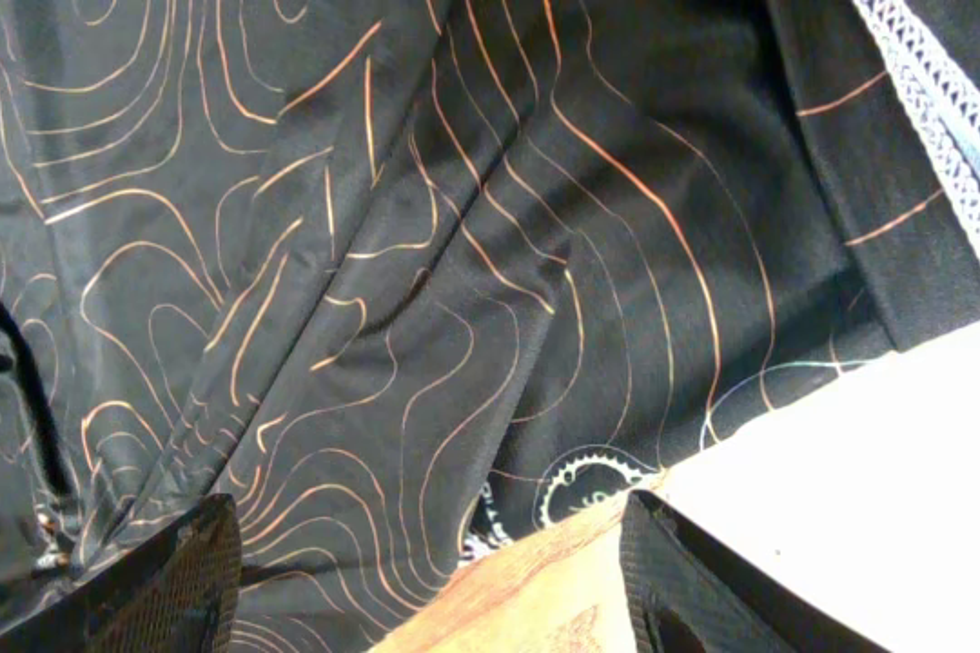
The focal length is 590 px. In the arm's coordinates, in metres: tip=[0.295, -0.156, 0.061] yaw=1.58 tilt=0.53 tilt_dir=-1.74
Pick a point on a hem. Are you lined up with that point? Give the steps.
Hem: pixel (931, 144)
Spot straight below the gripper: (567, 375)
Gap right in the image ≈ 0.062 m
Gap up in the image ≈ 0.061 m
Image right, in the arm's axes = (cos(yaw), sin(yaw)) = (cos(1.58), sin(1.58)) = (-0.009, 1.000)
Image up, in the arm's axes = (-sin(yaw), cos(yaw)) = (-1.000, -0.009)
Move = gap right * image right + gap up * image up = 0.062 * (-0.009, 1.000) + 0.061 * (-1.000, -0.009) = (-0.062, 0.061) m
Target = tip + move = (0.295, -0.156) + (-0.062, 0.061) = (0.233, -0.095) m
Distance to move = sqrt((-0.062)^2 + 0.061^2) = 0.087 m
Lined up (within 0.02 m)? 0.087 >= 0.02, so no
